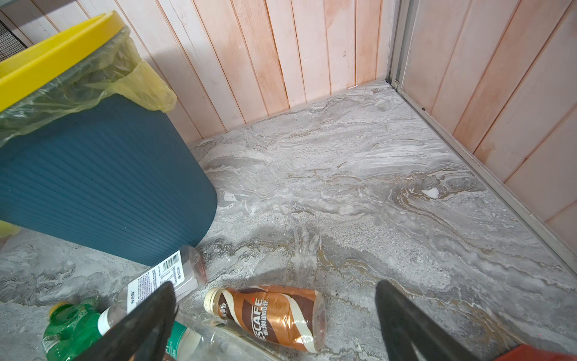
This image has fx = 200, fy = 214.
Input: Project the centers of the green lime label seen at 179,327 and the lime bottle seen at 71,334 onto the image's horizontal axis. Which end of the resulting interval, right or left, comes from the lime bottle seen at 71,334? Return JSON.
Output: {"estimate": "left"}
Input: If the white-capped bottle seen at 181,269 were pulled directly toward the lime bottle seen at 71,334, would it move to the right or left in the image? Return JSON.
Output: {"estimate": "left"}
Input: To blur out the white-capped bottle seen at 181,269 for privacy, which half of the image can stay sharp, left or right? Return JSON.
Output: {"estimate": "right"}
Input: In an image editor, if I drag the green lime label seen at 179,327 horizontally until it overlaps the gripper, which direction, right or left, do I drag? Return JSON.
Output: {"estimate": "right"}
